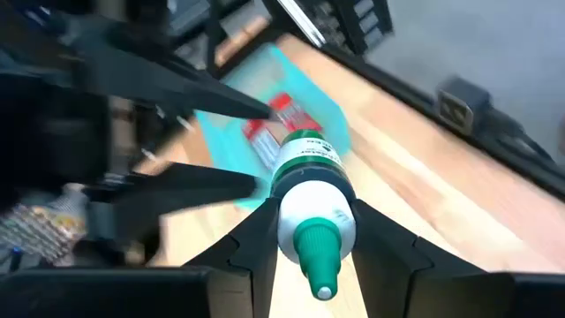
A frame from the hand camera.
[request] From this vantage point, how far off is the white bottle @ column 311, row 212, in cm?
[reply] 9.2 cm
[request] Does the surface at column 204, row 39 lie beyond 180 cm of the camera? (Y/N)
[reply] N
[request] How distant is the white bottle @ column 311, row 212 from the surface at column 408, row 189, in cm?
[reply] 27.5 cm
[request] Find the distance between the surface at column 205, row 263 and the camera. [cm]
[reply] 6.0 cm
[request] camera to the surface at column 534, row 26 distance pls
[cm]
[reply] 126.1 cm
